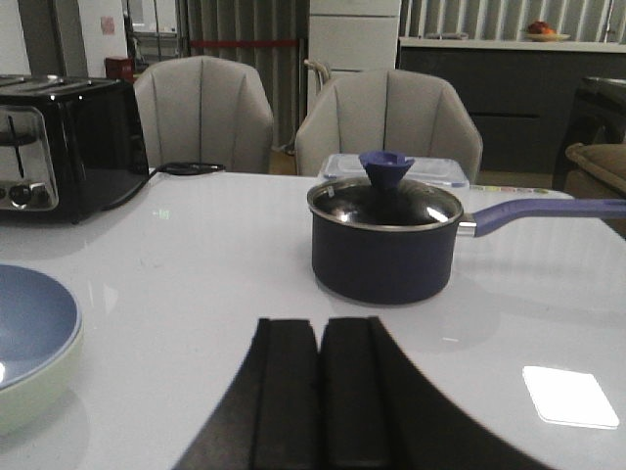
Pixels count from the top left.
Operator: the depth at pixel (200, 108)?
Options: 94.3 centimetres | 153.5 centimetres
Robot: 153.5 centimetres
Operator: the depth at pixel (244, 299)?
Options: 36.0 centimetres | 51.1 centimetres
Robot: 51.1 centimetres
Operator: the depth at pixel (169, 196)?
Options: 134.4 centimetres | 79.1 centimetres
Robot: 79.1 centimetres
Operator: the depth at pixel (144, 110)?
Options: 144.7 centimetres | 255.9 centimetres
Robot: 144.7 centimetres
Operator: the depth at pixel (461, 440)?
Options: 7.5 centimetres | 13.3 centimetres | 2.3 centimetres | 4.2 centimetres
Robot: 7.5 centimetres
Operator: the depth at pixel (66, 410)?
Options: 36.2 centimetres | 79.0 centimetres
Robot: 36.2 centimetres
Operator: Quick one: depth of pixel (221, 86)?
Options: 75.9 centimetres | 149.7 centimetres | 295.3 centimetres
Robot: 149.7 centimetres
